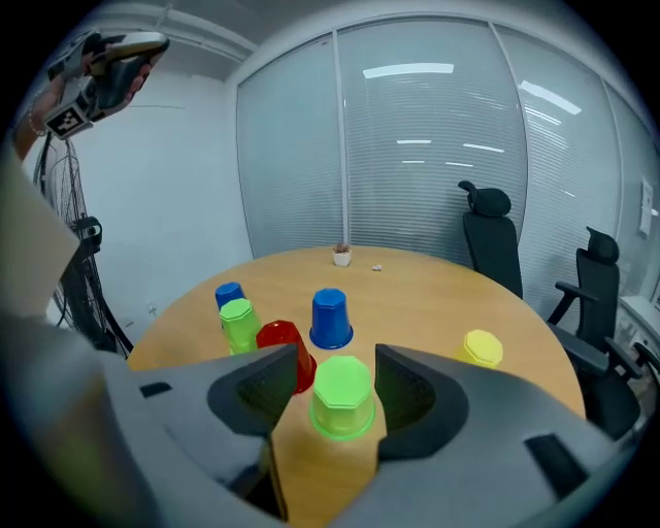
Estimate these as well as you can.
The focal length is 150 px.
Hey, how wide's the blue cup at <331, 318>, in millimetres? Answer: Around 53 mm across.
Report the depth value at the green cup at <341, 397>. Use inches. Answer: I'd estimate 3.6 in.
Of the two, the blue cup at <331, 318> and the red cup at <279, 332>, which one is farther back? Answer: The blue cup is further away.
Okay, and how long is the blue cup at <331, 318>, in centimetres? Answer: 9.2 cm end to end.
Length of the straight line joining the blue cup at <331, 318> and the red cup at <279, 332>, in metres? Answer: Roughly 0.077 m in a straight line.
